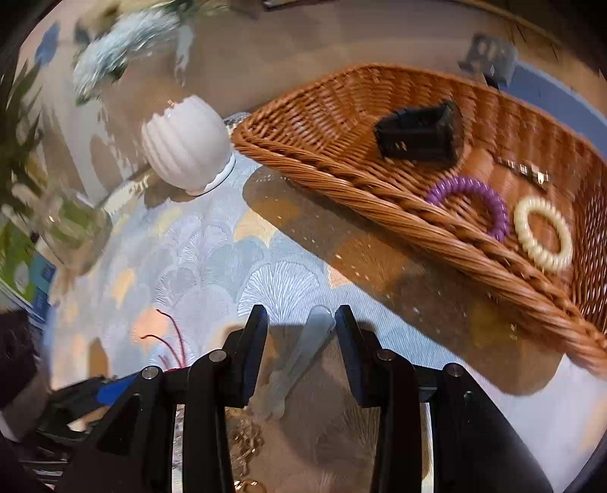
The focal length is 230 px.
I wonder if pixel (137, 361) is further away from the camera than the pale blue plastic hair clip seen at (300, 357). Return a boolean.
true
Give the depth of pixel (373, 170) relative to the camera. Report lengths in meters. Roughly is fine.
0.16m
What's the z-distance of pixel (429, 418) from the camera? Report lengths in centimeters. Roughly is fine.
8cm
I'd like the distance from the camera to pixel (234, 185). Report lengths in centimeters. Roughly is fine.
23cm
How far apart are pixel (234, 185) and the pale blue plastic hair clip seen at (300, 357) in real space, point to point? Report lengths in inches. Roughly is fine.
7in
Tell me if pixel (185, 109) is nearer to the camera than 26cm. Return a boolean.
true
